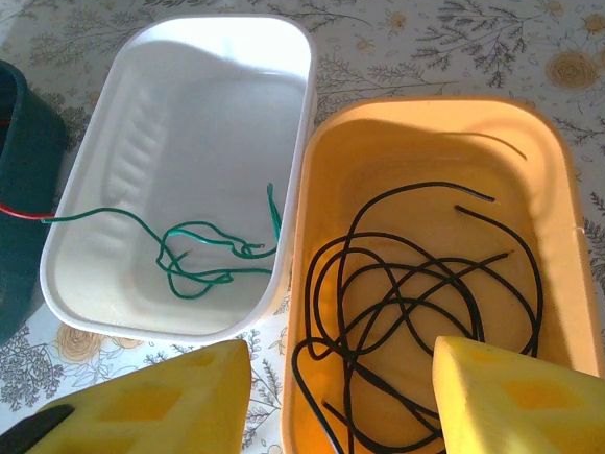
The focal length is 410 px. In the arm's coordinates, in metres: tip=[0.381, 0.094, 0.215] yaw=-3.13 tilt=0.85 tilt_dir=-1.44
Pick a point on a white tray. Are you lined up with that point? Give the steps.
White tray: at (188, 99)
Where the gripper would land if lowered straight down: (378, 371)
Offset right in the picture ≈ -0.160 m
Offset up in the picture ≈ 0.232 m
Picture right, in the arm's axes = (cos(yaw), sin(yaw)) = (cos(-3.13), sin(-3.13)) = (-1.000, -0.012)
Picture up, in the arm's axes = (-sin(yaw), cos(yaw)) = (0.012, -1.000)
Move = offset right * picture right + offset up * picture up = -0.160 * (-1.000, -0.012) + 0.232 * (0.012, -1.000) = (0.163, -0.230) m
Goal = tip + move = (0.381, 0.094) + (0.163, -0.230) = (0.544, -0.136) m
Distance to move = sqrt(0.163^2 + (-0.230)^2) = 0.282 m
Lined up (within 0.02 m)? 0.282 >= 0.02, so no
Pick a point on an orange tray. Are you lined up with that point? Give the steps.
Orange tray: at (438, 112)
Where the gripper would land if lowered straight down: (378, 371)
Offset right in the picture ≈ 0.052 m
Offset up in the picture ≈ 0.160 m
Picture right, in the arm's axes = (cos(yaw), sin(yaw)) = (cos(-3.13), sin(-3.13)) = (-1.000, -0.012)
Picture up, in the arm's axes = (-sin(yaw), cos(yaw)) = (0.012, -1.000)
Move = offset right * picture right + offset up * picture up = 0.052 * (-1.000, -0.012) + 0.160 * (0.012, -1.000) = (-0.050, -0.161) m
Goal = tip + move = (0.381, 0.094) + (-0.050, -0.161) = (0.331, -0.067) m
Distance to move = sqrt((-0.050)^2 + (-0.161)^2) = 0.169 m
Lined up (within 0.02 m)? 0.169 >= 0.02, so no
